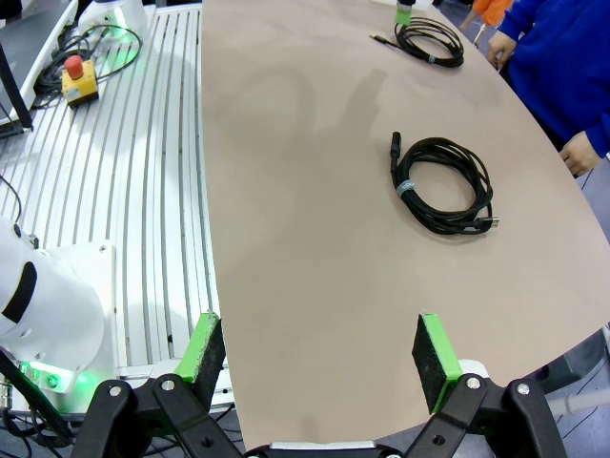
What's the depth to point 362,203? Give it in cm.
37.1

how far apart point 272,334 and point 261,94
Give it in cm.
31.6

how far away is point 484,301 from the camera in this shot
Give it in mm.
334

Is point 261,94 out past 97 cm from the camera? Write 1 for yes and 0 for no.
0

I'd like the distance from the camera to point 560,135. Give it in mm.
660

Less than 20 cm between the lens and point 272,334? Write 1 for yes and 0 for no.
0

